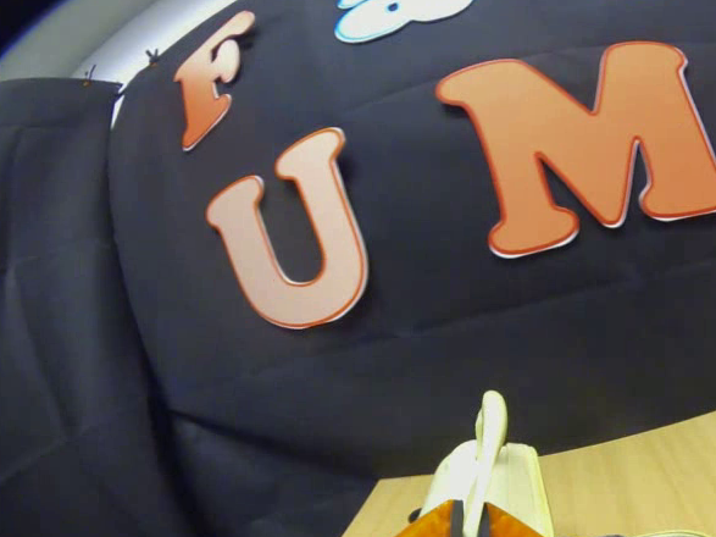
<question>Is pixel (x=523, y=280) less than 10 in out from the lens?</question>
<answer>No.</answer>
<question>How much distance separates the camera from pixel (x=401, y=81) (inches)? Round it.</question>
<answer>22</answer>
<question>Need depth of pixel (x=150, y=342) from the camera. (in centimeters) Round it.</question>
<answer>82</answer>
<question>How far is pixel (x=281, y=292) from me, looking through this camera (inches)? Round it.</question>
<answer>27</answer>
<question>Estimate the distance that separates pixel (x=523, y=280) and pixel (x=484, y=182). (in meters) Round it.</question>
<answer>0.17</answer>
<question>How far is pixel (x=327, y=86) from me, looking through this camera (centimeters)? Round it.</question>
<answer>62</answer>
